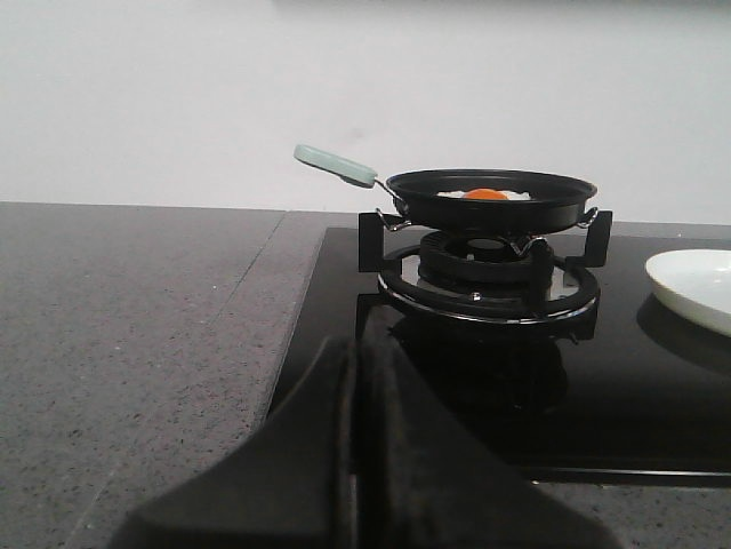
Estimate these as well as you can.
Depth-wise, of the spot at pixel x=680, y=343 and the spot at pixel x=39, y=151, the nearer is the spot at pixel x=680, y=343.
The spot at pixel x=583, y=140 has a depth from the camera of 72 centimetres.
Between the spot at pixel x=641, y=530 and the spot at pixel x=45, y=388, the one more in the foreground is the spot at pixel x=641, y=530.
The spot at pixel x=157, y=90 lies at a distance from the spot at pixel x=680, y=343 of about 63 centimetres.
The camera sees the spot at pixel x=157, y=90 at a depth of 71 centimetres.
